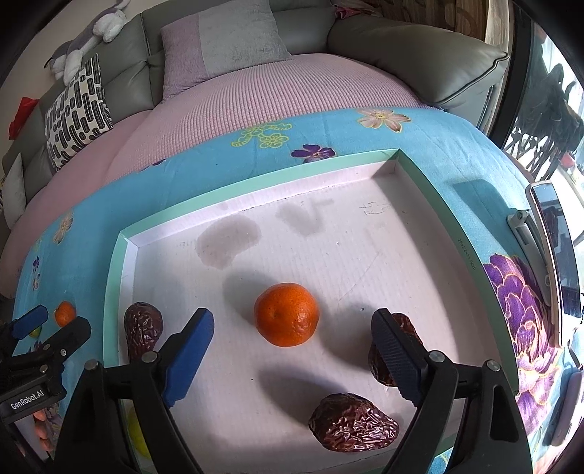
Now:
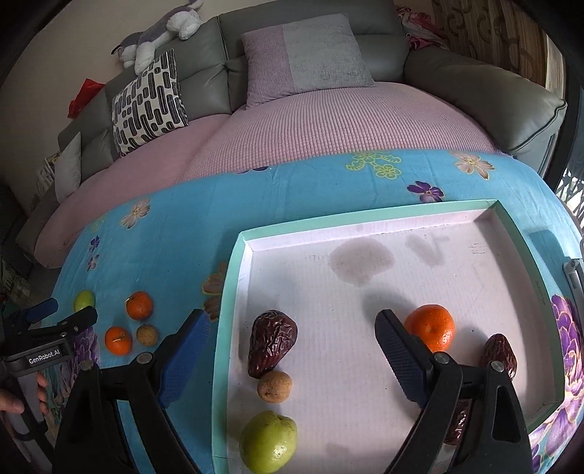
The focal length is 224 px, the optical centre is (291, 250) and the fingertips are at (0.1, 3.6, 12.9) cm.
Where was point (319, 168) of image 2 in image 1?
[205, 151]
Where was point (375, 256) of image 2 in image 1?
[240, 233]
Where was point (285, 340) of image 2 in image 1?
[146, 330]
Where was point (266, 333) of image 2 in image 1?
[129, 325]
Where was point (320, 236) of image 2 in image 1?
[189, 221]
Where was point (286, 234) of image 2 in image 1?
[158, 225]
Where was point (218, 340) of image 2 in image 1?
[103, 337]
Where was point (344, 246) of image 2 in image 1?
[211, 228]
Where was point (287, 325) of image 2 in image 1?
[144, 315]
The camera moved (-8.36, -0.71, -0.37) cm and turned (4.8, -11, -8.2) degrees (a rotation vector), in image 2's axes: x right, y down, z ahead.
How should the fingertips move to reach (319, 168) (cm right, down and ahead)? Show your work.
Match in image 1: (205, 151)
Lens distortion: too large to triangulate
Estimated depth ≈ 30.2 cm
Right of the camera ≈ 4.1 cm
Down from the camera ≈ -11.8 cm
From the fingertips = (right, down, depth) - fingertips = (4.1, -11.8, 30.2) - (0.1, 3.6, 12.9) = (4.0, -15.4, 17.3) cm
Is that point where the fingertips would close? no
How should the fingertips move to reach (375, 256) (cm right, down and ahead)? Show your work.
Match in image 1: (240, 233)
Lens distortion: small
Without the rotation = (240, 233) rotated by (-4.8, 11, 8.2) degrees = (285, 248)
Shift in x = 285 - 375 = -90 px
Pixels from centre = 285 - 291 = -6 px
Depth = (focal length · move right - pixels from centre · move ahead) / shift = (224 · (-8.36) - (-6) · (-0.37)) / (-90) = (-1872.64 - 2.22) / (-90) = -1874.86 / (-90) = 20.8 cm
Right of the camera ≈ 8.2 cm
Down from the camera ≈ 0.5 cm
From the fingertips = (right, down, depth) - fingertips = (8.2, 0.5, 20.8) - (0.1, 3.6, 12.9) = (8.1, -3.1, 7.9) cm
Is that point where the fingertips would close? no
